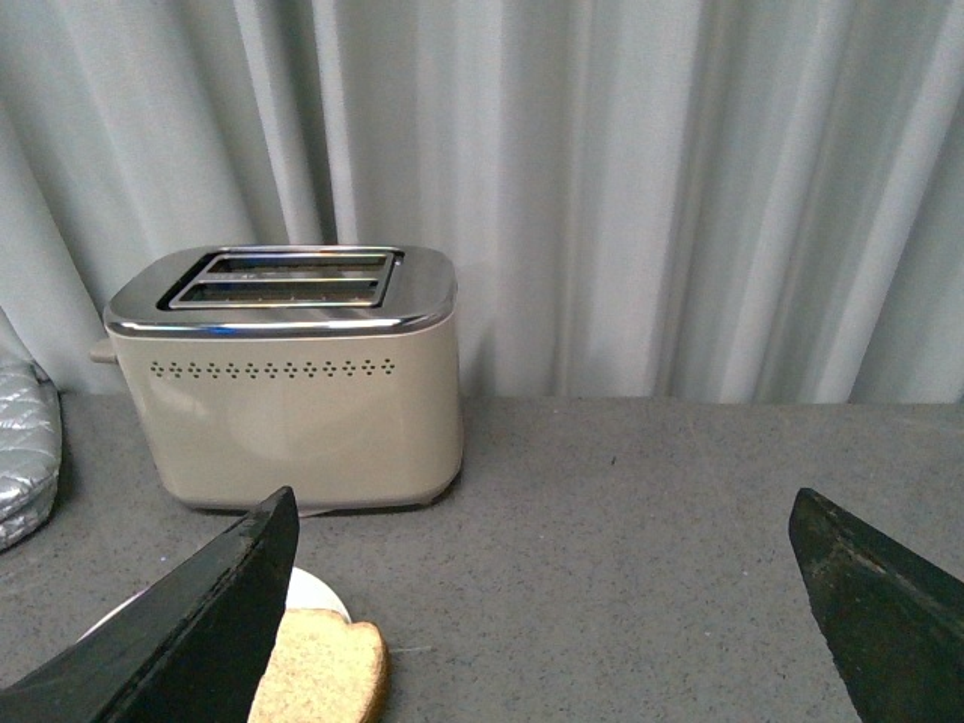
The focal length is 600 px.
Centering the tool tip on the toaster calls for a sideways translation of 0.145 metres to the left.
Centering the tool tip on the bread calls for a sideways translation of 0.099 metres to the left.
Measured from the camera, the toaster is 0.408 metres away.
